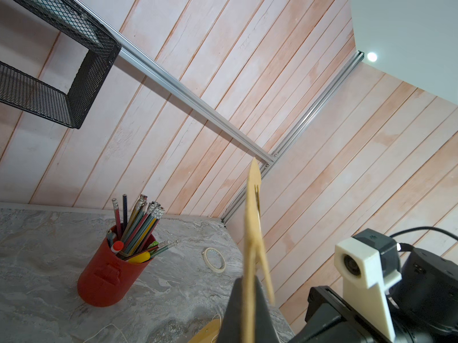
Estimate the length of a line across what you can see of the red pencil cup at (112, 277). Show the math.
Real size ≈ 8.4 cm
Edges: (89, 262), (129, 288)
Apparent size = √((129 − 89)² + (288 − 262)²) = 48 px
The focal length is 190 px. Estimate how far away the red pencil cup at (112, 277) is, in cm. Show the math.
Depth = focal length × real size ÷ apparent size = 190 × 8.4 ÷ 48 = 33.2 cm
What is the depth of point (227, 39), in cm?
49.2
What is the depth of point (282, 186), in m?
0.890
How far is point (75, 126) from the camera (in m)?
0.274
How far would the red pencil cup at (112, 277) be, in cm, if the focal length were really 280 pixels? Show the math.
Depth = focal length × real size ÷ apparent size = 280 × 8.4 ÷ 48 = 49.0 cm
